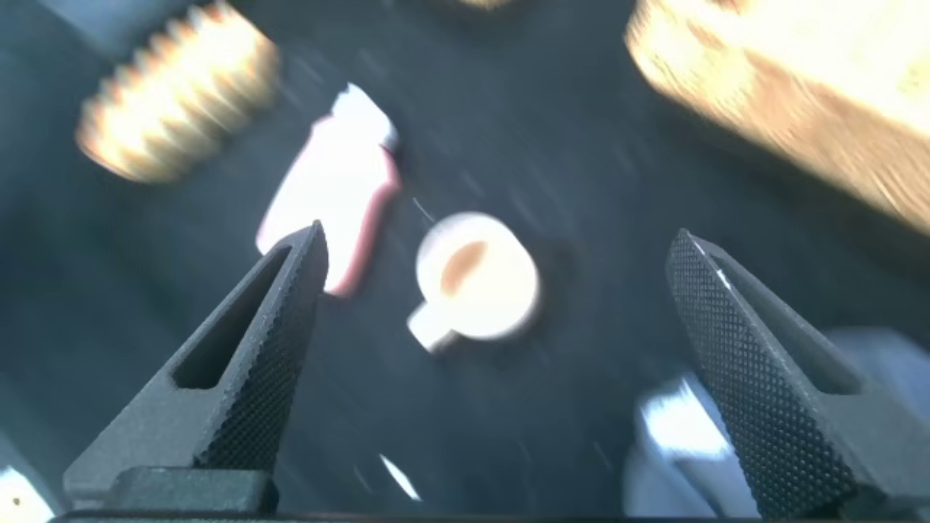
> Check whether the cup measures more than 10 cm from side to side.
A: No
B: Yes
A: No
